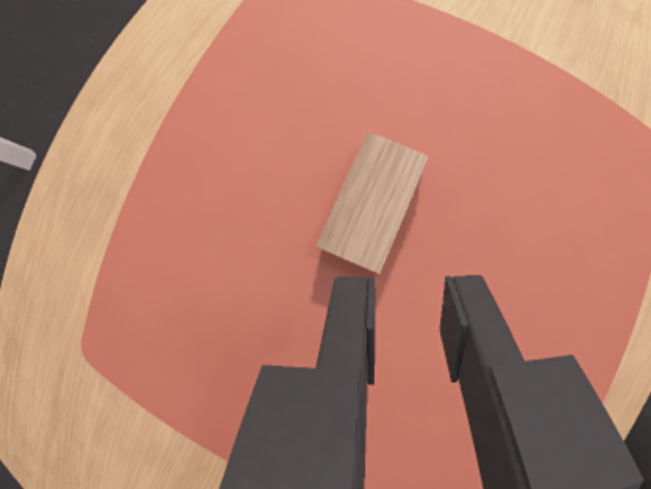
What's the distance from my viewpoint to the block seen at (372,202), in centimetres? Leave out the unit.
19.8
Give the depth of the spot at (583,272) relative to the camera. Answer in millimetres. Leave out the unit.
200
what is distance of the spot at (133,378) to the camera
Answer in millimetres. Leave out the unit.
239
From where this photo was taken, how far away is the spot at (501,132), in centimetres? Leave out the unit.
21.5
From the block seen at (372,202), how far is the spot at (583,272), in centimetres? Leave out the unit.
16.4
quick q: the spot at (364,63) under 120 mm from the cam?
nope
